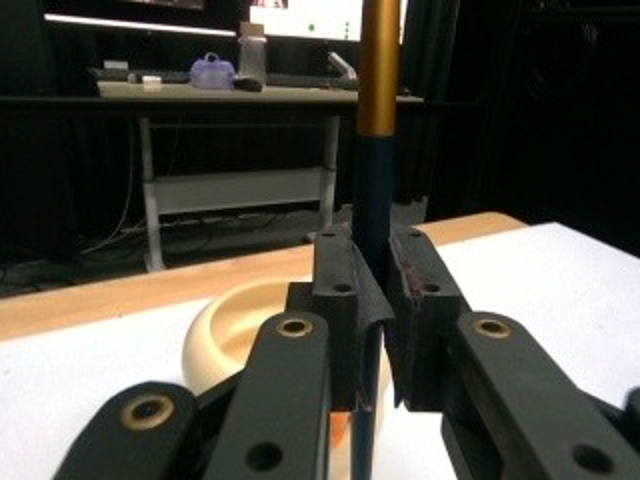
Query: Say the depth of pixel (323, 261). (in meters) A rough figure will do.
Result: 0.1 meters.
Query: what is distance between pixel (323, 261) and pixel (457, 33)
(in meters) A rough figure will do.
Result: 1.5 meters.
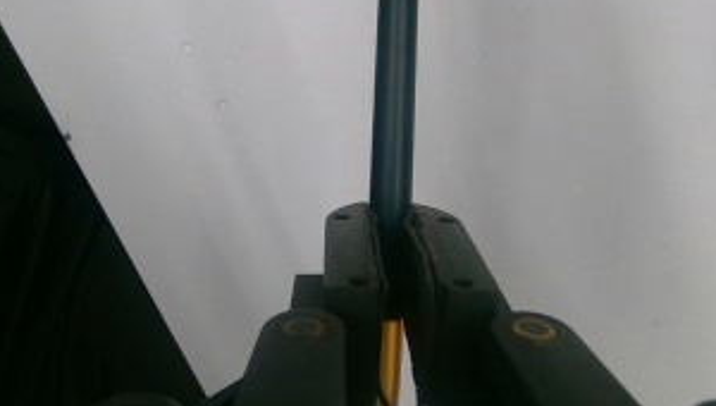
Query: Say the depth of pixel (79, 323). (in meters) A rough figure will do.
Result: 0.3 meters.
